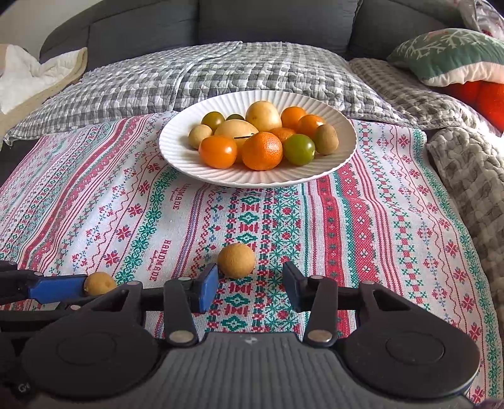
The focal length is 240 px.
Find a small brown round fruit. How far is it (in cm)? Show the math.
Location: (237, 257)
Endpoints: (217, 260), (255, 260)
Size in the image = 255 - 217 = 38 px
Real size: about 2.6 cm
Depth = focal length * real size / size in the image = 240 * 2.6 / 38 = 16.4 cm
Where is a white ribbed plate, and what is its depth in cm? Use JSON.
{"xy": [184, 158], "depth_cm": 21.2}
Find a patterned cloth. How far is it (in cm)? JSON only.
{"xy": [95, 198], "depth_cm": 21.6}
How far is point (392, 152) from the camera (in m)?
0.257
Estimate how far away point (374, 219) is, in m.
0.181
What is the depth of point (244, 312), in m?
0.143
